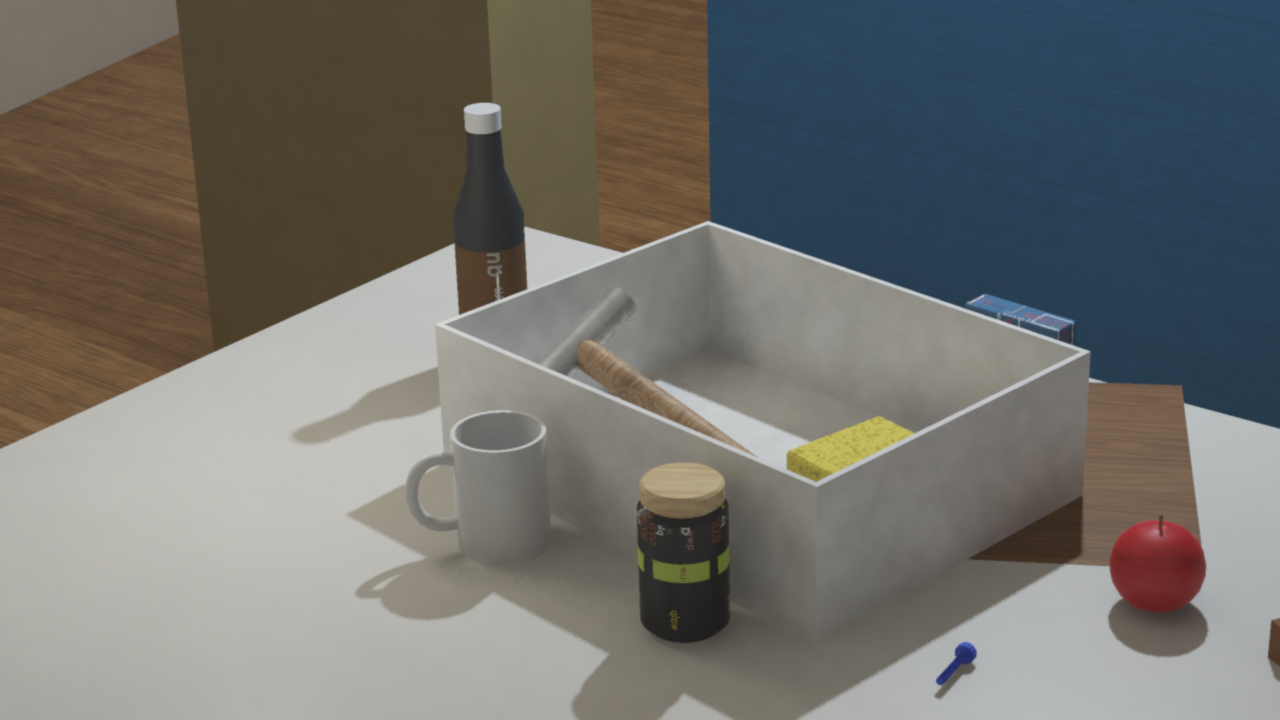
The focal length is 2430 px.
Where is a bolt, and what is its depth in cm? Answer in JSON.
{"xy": [962, 656], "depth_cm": 162.5}
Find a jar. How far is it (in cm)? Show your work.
Location: (683, 552)
Edges: (682, 462), (684, 642)
Span in the image = √((684 - 682)² + (642 - 462)²) = 180 px
Actual span ≈ 12.3 cm
Depth = focal length · actual span / span in the image = 2430 · 12.3 / 180 = 166.1 cm
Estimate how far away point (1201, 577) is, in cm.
166.9
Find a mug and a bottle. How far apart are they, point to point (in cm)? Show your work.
Mug: pixel (493, 488), depth ≈ 175.1 cm
Bottle: pixel (487, 218), depth ≈ 202.2 cm
Difference across the image ≈ 21.2 cm
Depth difference = 202.2 - 175.1 = 27.1 cm
Distance = √(difference across the image² + depth difference²) = √(21.2² + 27.1²) = 34.4 cm
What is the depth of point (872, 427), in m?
1.886
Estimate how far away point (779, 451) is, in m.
1.927
